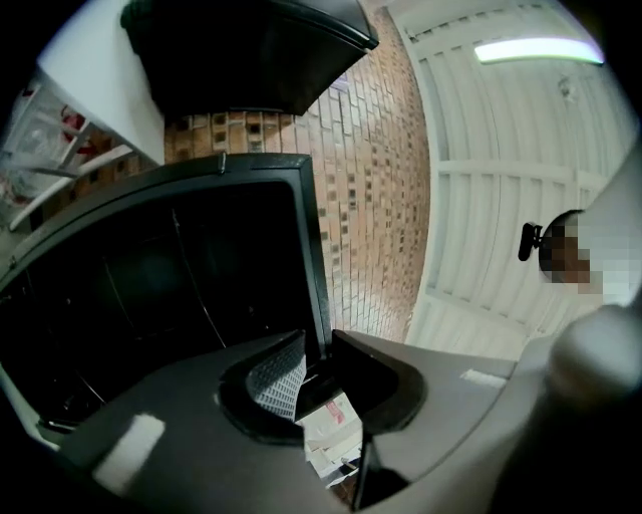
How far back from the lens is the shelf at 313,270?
The shelf at 313,270 appears at a camera distance of 8.4 in.

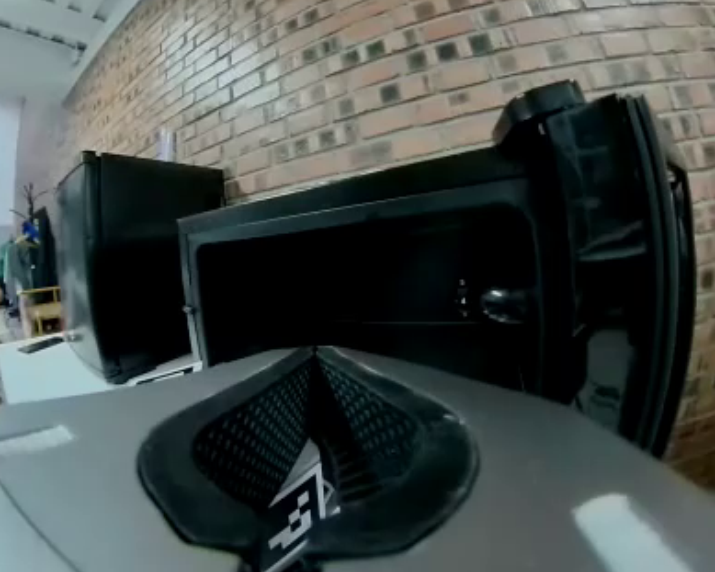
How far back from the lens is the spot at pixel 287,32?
The spot at pixel 287,32 appears at a camera distance of 20.9 in.

